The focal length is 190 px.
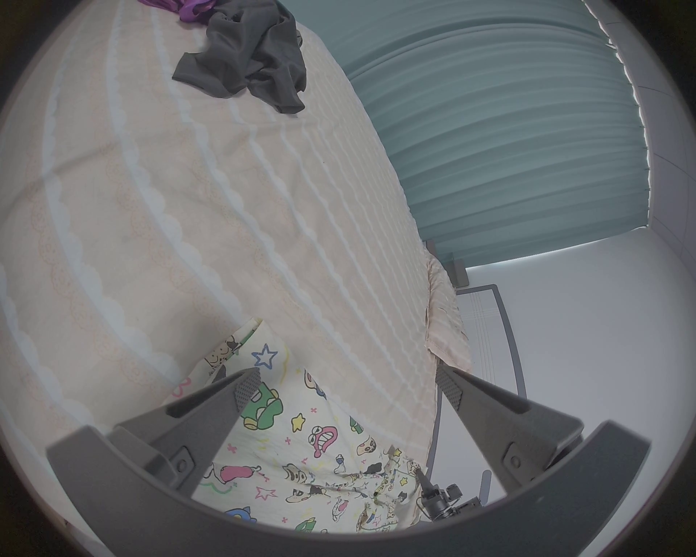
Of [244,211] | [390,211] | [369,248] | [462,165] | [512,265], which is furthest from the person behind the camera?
[512,265]

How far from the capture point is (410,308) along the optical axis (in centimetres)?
63.8

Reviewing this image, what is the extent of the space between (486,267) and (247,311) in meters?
1.785

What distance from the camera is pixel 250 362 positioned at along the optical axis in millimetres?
151

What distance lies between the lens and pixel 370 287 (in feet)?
1.325

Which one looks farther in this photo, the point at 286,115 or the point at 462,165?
the point at 462,165

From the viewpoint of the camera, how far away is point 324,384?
23.3cm

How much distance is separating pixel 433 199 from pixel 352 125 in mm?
947

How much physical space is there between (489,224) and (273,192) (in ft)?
5.326

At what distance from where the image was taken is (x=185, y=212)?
0.425 feet

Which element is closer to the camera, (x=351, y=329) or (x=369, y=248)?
(x=351, y=329)

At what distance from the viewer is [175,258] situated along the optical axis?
0.120 metres

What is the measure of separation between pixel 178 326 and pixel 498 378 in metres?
1.178

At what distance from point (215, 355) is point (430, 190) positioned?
1490mm

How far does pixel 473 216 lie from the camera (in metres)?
1.244

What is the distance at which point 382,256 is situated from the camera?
1.640ft

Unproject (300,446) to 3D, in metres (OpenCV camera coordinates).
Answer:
(-0.055, 0.197, 0.171)

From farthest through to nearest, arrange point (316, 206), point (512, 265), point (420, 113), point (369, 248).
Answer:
point (512, 265), point (420, 113), point (369, 248), point (316, 206)

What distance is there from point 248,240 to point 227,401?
0.536ft

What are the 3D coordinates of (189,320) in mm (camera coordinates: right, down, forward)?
(-128, 34, 123)

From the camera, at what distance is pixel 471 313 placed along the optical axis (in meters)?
1.110

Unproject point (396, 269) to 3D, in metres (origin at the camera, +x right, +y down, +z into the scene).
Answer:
(0.158, -0.028, 0.587)
